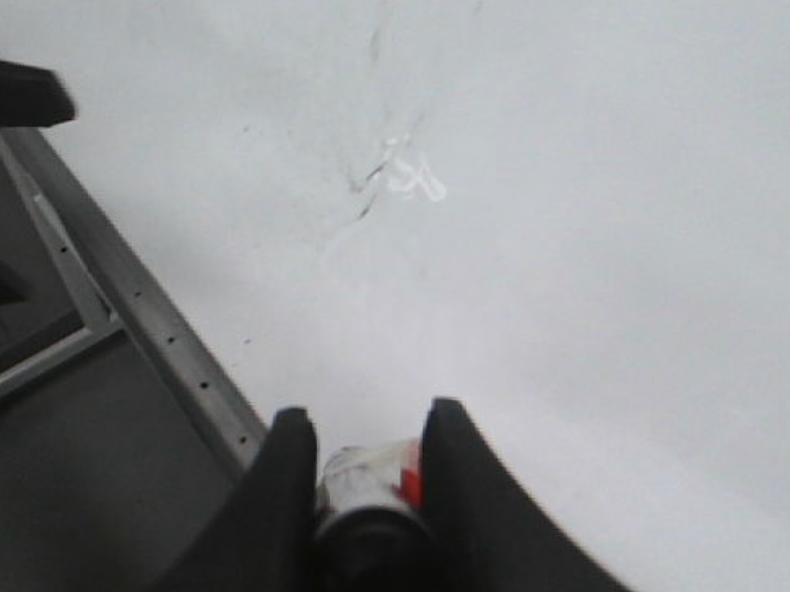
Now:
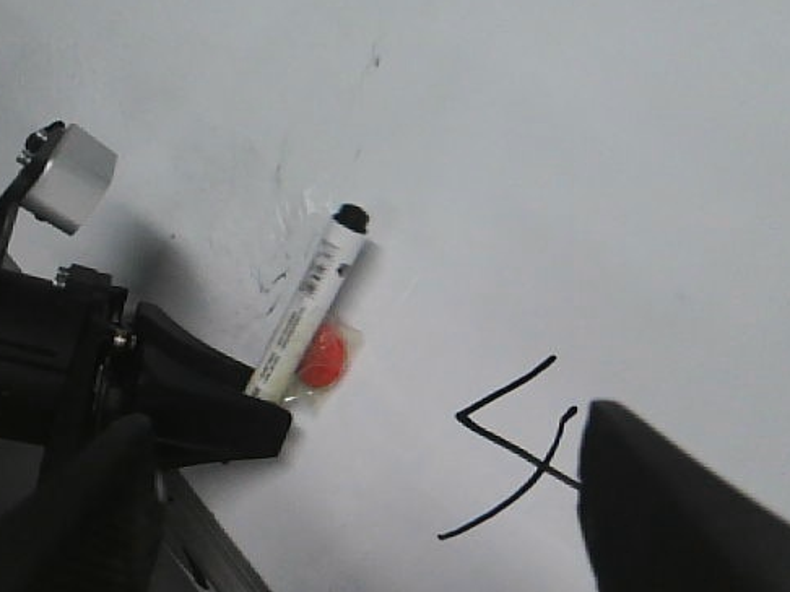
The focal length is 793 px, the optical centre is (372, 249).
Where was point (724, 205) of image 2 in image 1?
out of view
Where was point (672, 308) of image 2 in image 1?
out of view
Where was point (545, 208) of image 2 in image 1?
[752, 61]
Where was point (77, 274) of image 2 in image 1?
moved
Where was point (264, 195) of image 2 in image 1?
[356, 73]
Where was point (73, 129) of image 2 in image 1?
moved
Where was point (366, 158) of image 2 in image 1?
[491, 15]
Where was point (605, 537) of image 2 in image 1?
on the gripper
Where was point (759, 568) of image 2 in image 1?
on the gripper
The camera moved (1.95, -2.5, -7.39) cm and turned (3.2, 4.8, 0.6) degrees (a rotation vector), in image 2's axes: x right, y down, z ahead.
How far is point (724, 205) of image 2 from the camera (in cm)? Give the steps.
Same point in image 1: out of view, so can't triangulate
Depth by eye ≈ 27.8 cm
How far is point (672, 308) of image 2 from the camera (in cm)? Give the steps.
Same point in image 1: out of view, so can't triangulate
Depth by eye ≈ 28.0 cm
